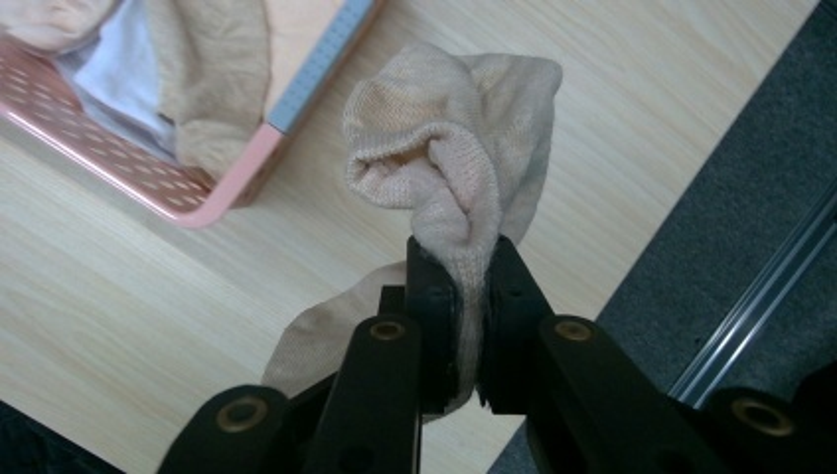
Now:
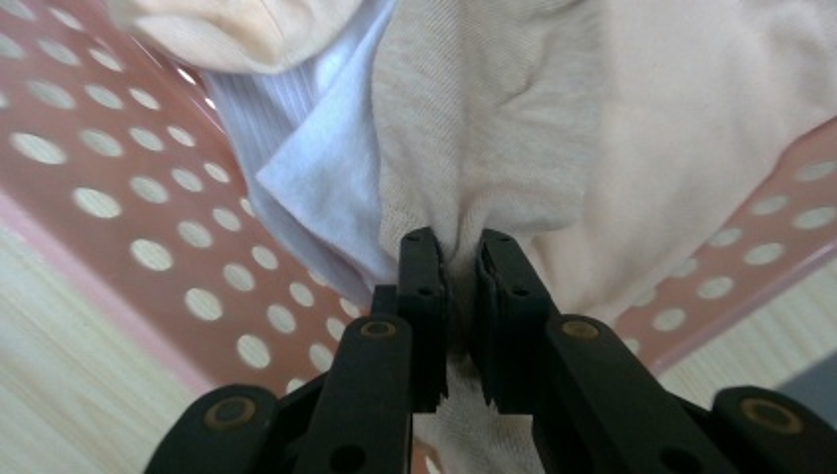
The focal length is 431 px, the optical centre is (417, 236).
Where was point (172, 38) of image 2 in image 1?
[25, 34]
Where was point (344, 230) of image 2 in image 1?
[131, 106]
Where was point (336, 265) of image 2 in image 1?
[139, 135]
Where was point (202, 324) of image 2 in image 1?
[39, 117]
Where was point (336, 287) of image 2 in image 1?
[141, 146]
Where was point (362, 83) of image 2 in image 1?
[121, 33]
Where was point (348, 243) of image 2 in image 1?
[135, 112]
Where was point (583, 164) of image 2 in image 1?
[253, 55]
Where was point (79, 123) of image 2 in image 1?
out of view
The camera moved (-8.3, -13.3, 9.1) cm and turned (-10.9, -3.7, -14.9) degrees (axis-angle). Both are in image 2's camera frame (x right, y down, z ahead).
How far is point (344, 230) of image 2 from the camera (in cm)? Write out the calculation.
Match in image 1: (131, 106)
Lens distortion: small
Corrected for the turn = (131, 106) rotated by (10.9, 3.7, 14.9) degrees = (200, -54)
Parallax in y = -54 - 230 = -284 px
Pixels from centre = -54 - 236 = -290 px
Depth = (focal length × move down - pixels from centre × move ahead) / parallax = (431 × (-13.3) - (-290) × 9.1) / (-284) = (-5732.3 - (-2639)) / (-284) = -3093.3 / (-284) = 10.9 cm
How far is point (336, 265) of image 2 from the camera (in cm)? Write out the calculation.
Match in image 1: (139, 135)
Lens distortion: small
Corrected for the turn = (139, 135) rotated by (10.9, 3.7, 14.9) degrees = (203, -20)
Parallax in y = -20 - 265 = -285 px
Pixels from centre = -20 - 236 = -256 px
Depth = (focal length × move down - pixels from centre × move ahead) / parallax = (431 × (-13.3) - (-256) × 9.1) / (-285) = (-5732.3 - (-2329.6)) / (-285) = -3402.7 / (-285) = 11.9 cm
